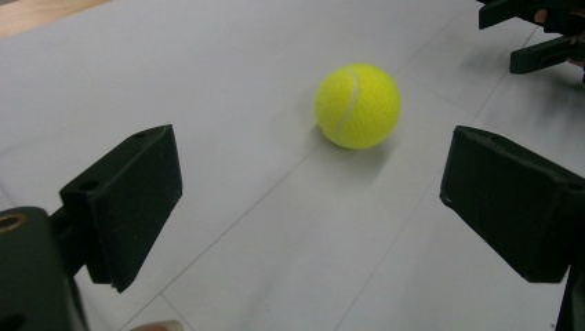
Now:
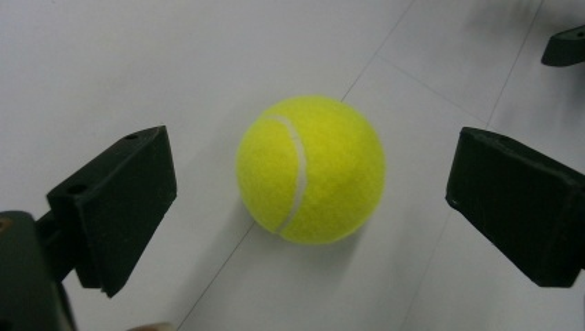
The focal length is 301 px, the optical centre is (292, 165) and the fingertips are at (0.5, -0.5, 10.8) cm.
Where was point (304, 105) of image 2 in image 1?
[358, 66]
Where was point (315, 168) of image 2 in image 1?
[363, 92]
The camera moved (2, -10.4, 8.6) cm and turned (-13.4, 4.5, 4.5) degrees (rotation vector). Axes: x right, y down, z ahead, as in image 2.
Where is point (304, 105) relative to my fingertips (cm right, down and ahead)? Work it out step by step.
Match in image 1: (358, 66)
Lens distortion: small
Corrected for the turn = (358, 66) rotated by (13.4, -4.5, -4.5) degrees = (328, -23)
Shift in y = -23 - 105 = -128 px
Pixels from centre = -23 - 165 = -188 px
Depth = (focal length · move down - pixels from centre · move ahead) / shift = (301 · (-10.4) - (-188) · 8.6) / (-128) = (-3130.4 - (-1616.8)) / (-128) = -1513.6 / (-128) = 11.8 cm
Right of the camera = (x - centre x) · depth / focal length = (304 - 292) · 11.8 / 301 = 0.5 cm
Down from the camera = (y - centre y) · depth / focal length = (105 - 165) · 11.8 / 301 = -2.4 cm
From the fingertips = (right, down, depth) - fingertips = (0.5, -2.4, 11.8) - (0.5, -0.5, 10.8) = (0.0, -1.9, 1.0) cm
Would the fingertips close on that exact spot? no
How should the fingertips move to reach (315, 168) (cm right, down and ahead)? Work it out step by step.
Match in image 1: (363, 92)
Lens distortion: small
Corrected for the turn = (363, 92) rotated by (13.4, -4.5, -4.5) degrees = (334, 8)
Shift in y = 8 - 168 = -160 px
Pixels from centre = 8 - 165 = -157 px
Depth = (focal length · move down - pixels from centre · move ahead) / shift = (301 · (-10.4) - (-157) · 8.6) / (-160) = (-3130.4 - (-1350.2)) / (-160) = -1780.2 / (-160) = 11.1 cm
Right of the camera = (x - centre x) · depth / focal length = (315 - 292) · 11.1 / 301 = 0.8 cm
Down from the camera = (y - centre y) · depth / focal length = (168 - 165) · 11.1 / 301 = 0.1 cm
From the fingertips = (right, down, depth) - fingertips = (0.8, 0.1, 11.1) - (0.5, -0.5, 10.8) = (0.3, 0.6, 0.3) cm
Would the fingertips close on that exact spot? yes
